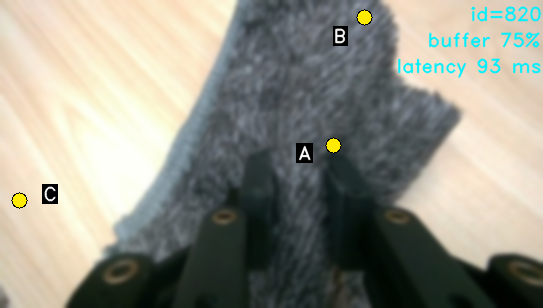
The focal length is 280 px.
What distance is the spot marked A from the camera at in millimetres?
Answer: 96 mm
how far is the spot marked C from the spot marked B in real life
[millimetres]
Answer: 173 mm
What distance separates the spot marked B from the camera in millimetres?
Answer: 107 mm
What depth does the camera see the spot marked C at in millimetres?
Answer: 130 mm
